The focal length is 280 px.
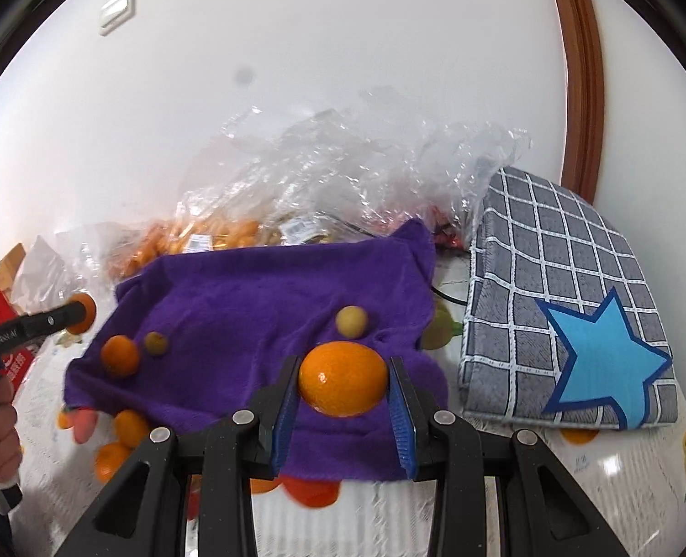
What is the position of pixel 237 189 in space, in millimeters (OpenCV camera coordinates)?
(-159, -136, 391)

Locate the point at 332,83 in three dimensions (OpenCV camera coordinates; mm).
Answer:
(-15, -285, 339)

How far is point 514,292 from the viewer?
226 mm

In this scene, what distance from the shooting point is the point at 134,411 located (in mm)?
163

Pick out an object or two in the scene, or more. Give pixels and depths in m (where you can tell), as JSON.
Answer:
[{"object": "blue star", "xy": [606, 356]}, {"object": "mandarin", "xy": [120, 355], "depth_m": 0.201}, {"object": "purple towel", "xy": [247, 293], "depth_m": 0.308}, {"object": "small greenish fruit", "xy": [156, 343], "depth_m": 0.232}, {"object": "smooth kumquat", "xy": [344, 380], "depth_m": 0.100}, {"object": "pale yellow fruit", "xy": [352, 321], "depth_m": 0.230}]

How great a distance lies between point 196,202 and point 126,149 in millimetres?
221

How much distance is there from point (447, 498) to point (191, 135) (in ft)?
1.685

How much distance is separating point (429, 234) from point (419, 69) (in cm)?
26.4

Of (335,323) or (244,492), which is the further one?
(335,323)

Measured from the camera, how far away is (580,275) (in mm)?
218

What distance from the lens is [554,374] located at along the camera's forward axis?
6.24 inches

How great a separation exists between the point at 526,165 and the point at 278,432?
20.55 inches

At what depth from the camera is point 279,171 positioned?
14.87 inches

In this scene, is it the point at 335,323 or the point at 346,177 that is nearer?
the point at 335,323

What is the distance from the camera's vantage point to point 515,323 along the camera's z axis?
20.7 centimetres

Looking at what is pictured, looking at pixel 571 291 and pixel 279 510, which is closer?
pixel 279 510

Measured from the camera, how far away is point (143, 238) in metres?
0.404

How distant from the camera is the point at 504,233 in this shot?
0.836ft
